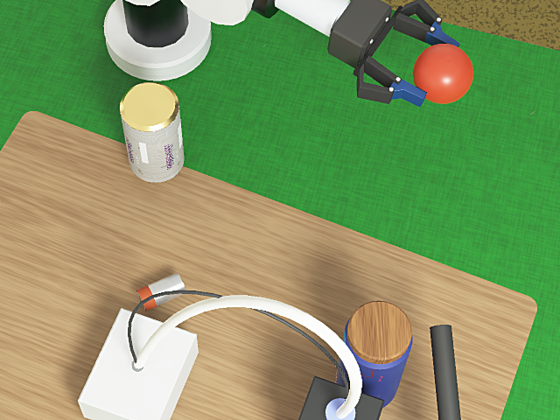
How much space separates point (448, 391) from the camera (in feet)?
3.649

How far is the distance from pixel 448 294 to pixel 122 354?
376mm

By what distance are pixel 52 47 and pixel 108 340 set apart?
44.0 cm

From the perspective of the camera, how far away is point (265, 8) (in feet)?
4.141

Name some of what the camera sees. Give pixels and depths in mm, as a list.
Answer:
- jar (378,347): 1112 mm
- can (152,131): 1267 mm

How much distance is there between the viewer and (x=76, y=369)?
1.255 m

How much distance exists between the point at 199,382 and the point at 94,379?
0.398 ft

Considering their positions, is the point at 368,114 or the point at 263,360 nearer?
the point at 263,360

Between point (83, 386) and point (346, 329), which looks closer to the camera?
point (346, 329)

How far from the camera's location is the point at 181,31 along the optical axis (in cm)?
142.2

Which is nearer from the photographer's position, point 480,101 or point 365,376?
point 365,376

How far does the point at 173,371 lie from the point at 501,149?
49.9 centimetres

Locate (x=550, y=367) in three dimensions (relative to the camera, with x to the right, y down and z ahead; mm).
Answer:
(300, 175, 1269)

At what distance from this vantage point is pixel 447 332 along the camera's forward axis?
1.132 m

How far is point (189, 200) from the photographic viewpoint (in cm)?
136.0

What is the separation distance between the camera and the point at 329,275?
4.321 feet

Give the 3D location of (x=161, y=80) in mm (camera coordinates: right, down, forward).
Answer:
(-149, -163, 1436)

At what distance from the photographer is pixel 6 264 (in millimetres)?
1314
